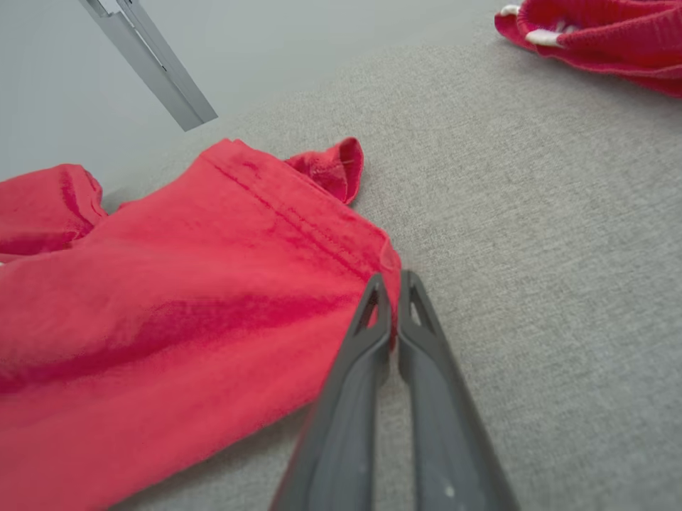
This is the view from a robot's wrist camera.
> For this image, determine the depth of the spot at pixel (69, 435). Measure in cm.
about 13.0 centimeters
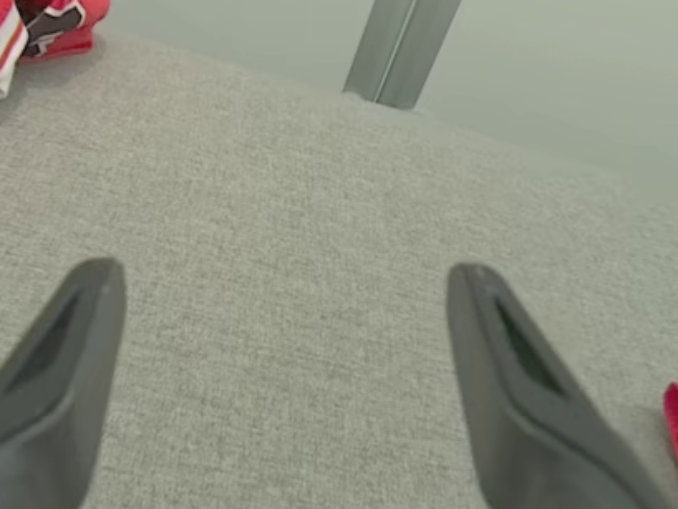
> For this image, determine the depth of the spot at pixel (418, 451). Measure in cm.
about 24.2 centimeters
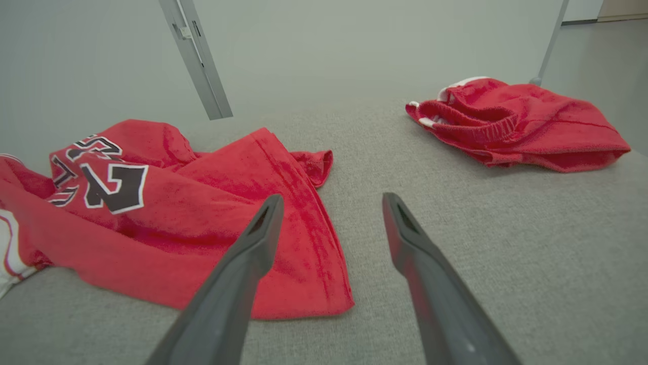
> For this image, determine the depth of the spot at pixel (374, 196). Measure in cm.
about 22.7 centimeters
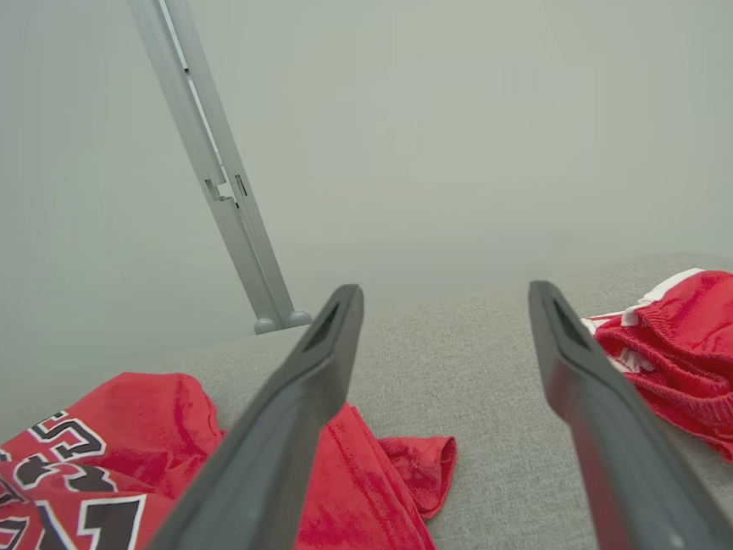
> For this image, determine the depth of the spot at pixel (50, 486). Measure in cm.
about 23.2 centimeters
